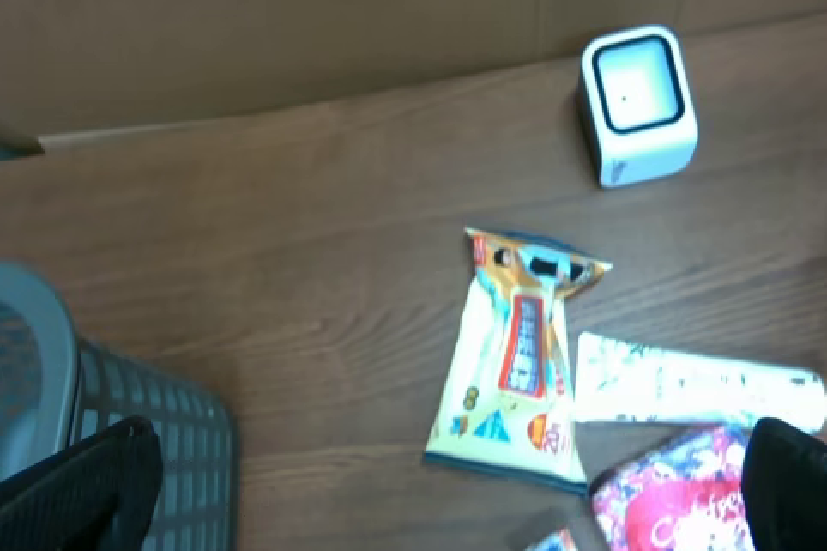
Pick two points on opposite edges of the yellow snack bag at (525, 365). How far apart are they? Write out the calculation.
Actual size ≈ 20.7 cm
Opposite edges: (505, 475), (549, 240)
Size in pixels = √((549 - 505)² + (475 - 240)²) = 239 px
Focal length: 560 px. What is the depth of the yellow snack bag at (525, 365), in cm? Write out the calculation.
Depth = focal length × actual size / size in pixels = 560 × 20.7 / 239 = 48.5 cm
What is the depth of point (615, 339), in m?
0.513
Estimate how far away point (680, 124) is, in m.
0.501
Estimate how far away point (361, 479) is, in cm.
50.4
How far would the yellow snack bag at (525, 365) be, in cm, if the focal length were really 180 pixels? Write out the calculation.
Depth = focal length × actual size / size in pixels = 180 × 20.7 / 239 = 15.6 cm
